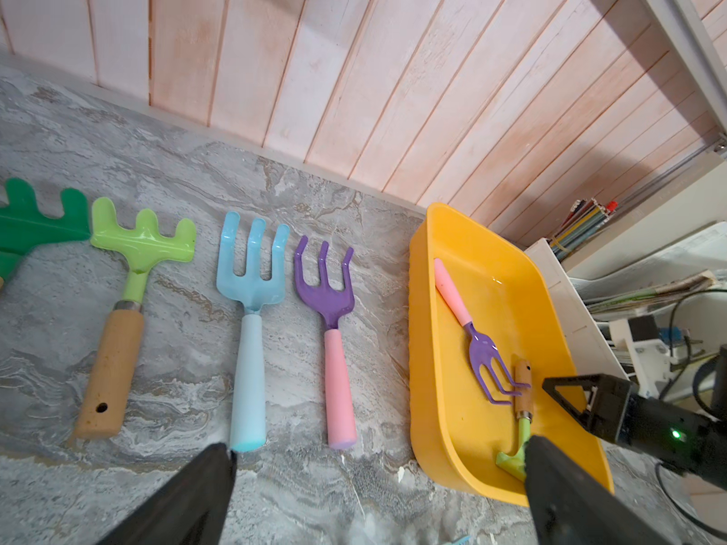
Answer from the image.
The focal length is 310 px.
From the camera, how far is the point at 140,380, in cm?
23.1 cm.
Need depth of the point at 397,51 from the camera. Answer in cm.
38.9 cm.
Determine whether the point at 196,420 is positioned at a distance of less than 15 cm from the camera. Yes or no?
No.
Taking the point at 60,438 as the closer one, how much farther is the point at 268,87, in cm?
20.5 cm.
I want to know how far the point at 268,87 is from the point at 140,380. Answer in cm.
34.5 cm.
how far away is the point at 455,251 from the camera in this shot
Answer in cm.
49.6 cm.
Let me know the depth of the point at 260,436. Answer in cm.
22.9 cm.
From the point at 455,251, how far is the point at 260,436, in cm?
38.1 cm.
